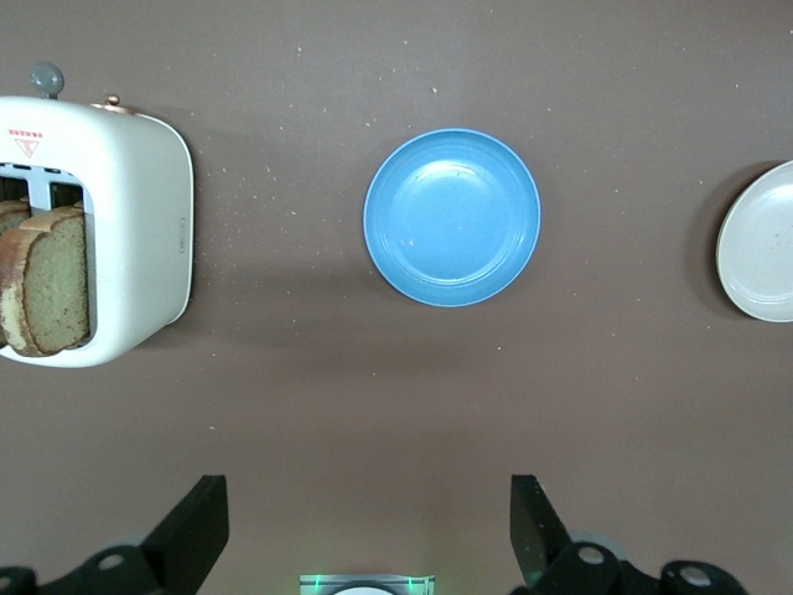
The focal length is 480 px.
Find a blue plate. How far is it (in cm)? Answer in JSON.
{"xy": [452, 201], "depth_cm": 54.8}
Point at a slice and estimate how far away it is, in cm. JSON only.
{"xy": [42, 253], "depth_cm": 34.1}
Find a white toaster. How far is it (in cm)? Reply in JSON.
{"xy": [114, 158], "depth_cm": 38.0}
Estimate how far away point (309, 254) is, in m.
0.563
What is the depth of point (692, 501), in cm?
68.7
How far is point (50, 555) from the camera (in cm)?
65.2
